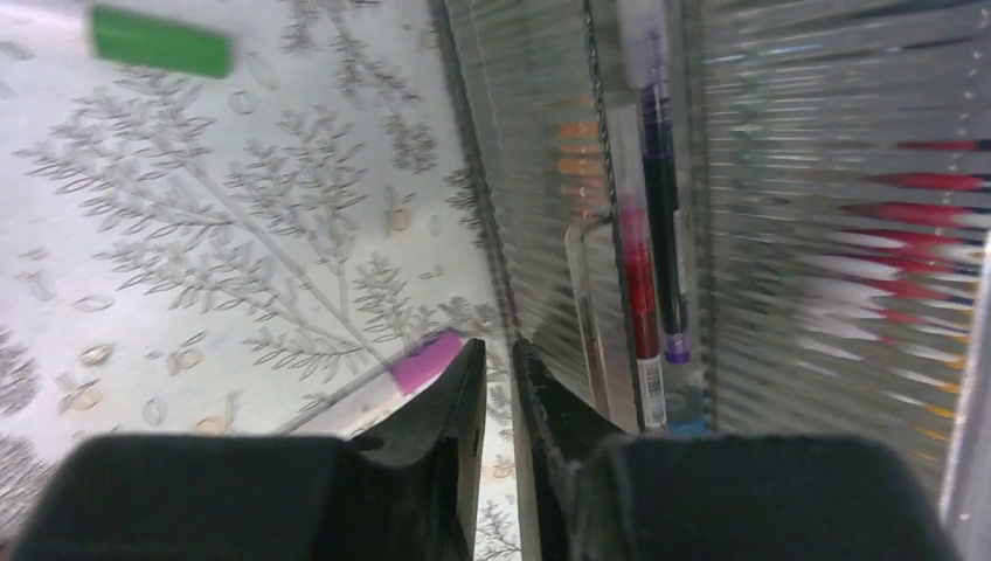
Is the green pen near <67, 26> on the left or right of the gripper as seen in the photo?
left

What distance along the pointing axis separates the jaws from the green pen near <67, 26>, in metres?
0.044

